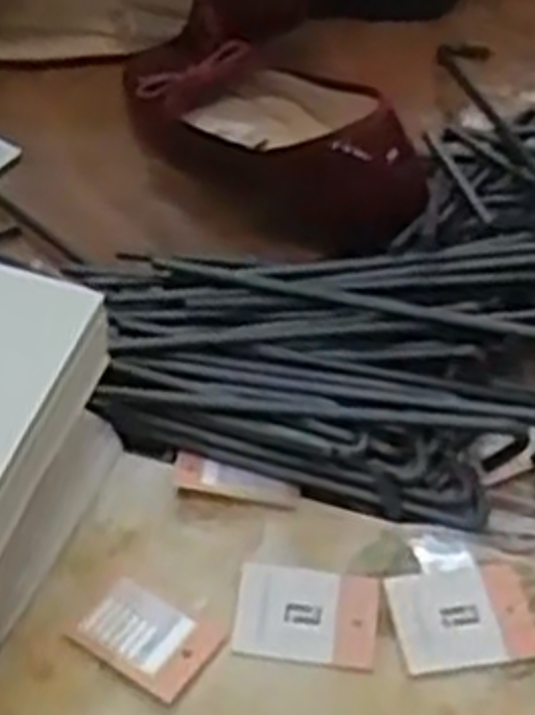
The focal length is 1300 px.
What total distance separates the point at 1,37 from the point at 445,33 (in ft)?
0.934

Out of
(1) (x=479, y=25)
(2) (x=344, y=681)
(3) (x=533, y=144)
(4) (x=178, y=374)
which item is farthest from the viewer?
(1) (x=479, y=25)

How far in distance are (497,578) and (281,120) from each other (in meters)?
0.317

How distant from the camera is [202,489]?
538 mm

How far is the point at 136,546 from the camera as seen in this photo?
527 mm

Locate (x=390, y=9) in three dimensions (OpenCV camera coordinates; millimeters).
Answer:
(80, -222, 824)

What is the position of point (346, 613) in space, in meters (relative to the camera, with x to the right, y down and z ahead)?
(0.028, 0.093, 0.505)

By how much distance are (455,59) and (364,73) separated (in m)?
0.056

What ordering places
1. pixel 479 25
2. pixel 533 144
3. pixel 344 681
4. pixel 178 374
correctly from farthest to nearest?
1. pixel 479 25
2. pixel 533 144
3. pixel 178 374
4. pixel 344 681

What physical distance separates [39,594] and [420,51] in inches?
17.80

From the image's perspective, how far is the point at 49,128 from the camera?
29.59 inches

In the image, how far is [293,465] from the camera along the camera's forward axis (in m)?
0.545

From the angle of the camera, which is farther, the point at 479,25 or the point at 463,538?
the point at 479,25

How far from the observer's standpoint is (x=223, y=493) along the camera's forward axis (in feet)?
1.765

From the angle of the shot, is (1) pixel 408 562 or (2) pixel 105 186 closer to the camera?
(1) pixel 408 562

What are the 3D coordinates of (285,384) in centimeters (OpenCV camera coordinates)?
(0.7, 1.1, 56.5)

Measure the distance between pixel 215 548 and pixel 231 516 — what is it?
15 mm

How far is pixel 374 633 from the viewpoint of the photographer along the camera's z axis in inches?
19.69

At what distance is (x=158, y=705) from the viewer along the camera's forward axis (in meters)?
0.476

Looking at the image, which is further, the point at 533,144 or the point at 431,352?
the point at 533,144

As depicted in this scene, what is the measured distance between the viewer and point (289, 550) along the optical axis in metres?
0.524

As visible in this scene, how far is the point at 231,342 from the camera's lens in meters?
0.579

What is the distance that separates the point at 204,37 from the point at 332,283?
23.1cm
